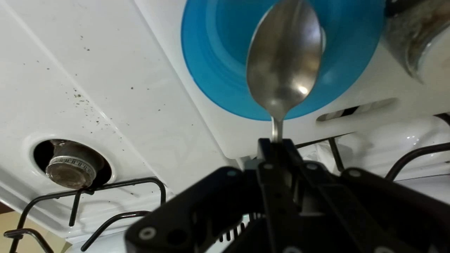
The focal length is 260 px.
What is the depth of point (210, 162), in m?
0.317
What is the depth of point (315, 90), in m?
0.188
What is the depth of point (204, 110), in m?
0.254
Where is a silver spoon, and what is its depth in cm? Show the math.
Position in the image: (285, 52)
Edge pixels: (246, 60), (316, 78)
Size in the image = √((316 − 246)² + (78 − 60)²) = 72 px
True size ≈ 4.2 cm
Distance = focal length × true size ÷ size in the image = 260 × 4.2 ÷ 72 = 15.2 cm
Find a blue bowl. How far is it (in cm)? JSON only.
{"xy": [220, 21], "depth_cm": 19.6}
